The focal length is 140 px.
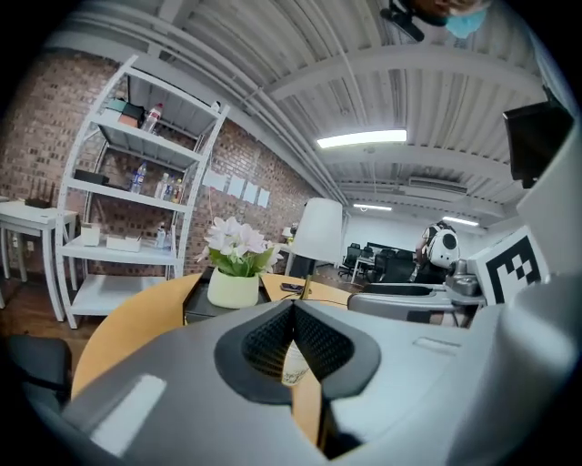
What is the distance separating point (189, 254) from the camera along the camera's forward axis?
1.467m

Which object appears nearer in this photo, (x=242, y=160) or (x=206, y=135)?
(x=206, y=135)

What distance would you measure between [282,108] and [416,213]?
5.028m

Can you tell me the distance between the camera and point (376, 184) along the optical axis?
10.286ft

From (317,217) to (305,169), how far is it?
3092 millimetres

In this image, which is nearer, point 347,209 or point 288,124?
point 288,124

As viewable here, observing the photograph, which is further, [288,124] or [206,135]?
[288,124]

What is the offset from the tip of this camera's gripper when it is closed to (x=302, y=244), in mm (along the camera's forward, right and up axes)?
(263, 27, 21)

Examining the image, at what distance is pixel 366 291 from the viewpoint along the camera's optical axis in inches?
7.01

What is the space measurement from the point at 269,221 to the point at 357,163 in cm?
243.3

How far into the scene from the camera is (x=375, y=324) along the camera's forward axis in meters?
0.061

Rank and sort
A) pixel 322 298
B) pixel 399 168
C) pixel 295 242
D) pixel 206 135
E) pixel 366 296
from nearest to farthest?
pixel 366 296 → pixel 295 242 → pixel 322 298 → pixel 206 135 → pixel 399 168

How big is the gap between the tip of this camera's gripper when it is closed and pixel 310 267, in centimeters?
32.2

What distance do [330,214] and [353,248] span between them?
14.739 ft

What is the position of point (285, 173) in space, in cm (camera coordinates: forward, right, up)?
(260.5, -7.2, 118.4)

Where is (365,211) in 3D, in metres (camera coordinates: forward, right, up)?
(4.905, 2.933, 0.818)

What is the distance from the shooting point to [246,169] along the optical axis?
1901 mm

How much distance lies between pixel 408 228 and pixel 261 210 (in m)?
4.940

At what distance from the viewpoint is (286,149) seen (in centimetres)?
247.3

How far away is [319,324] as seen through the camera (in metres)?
0.074

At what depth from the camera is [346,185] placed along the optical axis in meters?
3.737

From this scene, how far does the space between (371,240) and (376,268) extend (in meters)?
2.748

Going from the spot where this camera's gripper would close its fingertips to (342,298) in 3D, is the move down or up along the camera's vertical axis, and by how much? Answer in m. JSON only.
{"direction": "down", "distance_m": 0.283}

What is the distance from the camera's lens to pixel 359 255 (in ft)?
14.065

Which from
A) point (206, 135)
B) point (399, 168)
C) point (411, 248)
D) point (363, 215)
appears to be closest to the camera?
point (206, 135)

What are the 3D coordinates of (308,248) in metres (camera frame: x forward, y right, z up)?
(0.360, 0.051, -0.044)

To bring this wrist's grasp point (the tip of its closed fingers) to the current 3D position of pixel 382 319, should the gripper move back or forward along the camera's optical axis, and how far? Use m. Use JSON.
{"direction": "back", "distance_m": 0.046}
